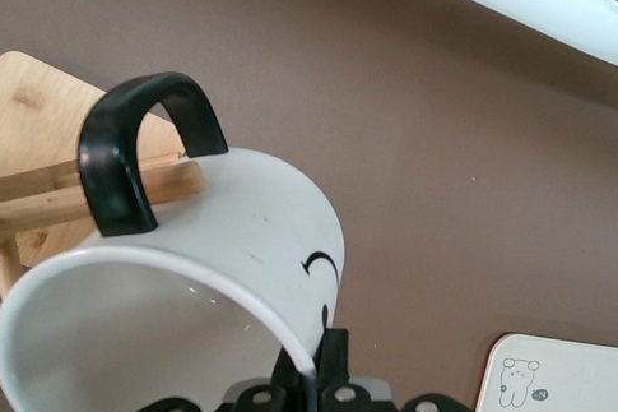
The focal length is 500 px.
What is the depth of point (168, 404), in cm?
11.1
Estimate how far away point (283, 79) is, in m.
0.488
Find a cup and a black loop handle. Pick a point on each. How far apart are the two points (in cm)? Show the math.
Cup: at (181, 300), depth ≈ 20.2 cm
Black loop handle: at (107, 143), depth ≈ 11.2 cm
Gap across the image ≈ 6.1 cm
Depth gap = 20.2 − 11.2 = 9.0 cm
Total distance = √(gap across the image² + depth gap²) = √(6.1² + 9.0²) = 10.9 cm
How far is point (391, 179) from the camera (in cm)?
54.0
